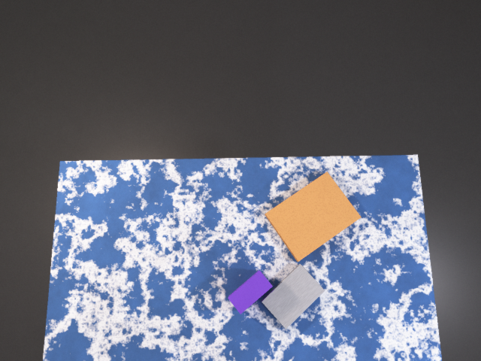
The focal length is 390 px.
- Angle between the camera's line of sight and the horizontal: 78 deg
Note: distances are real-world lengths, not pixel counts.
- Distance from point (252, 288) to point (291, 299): 4.2 inches
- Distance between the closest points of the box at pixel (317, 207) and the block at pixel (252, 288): 3.3 inches
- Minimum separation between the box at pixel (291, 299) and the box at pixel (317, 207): 0.3 inches
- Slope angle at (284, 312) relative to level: 0 deg
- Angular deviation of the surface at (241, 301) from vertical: 90 deg
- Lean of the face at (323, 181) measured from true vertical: 90 deg
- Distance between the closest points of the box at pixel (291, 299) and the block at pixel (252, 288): 0.4 inches
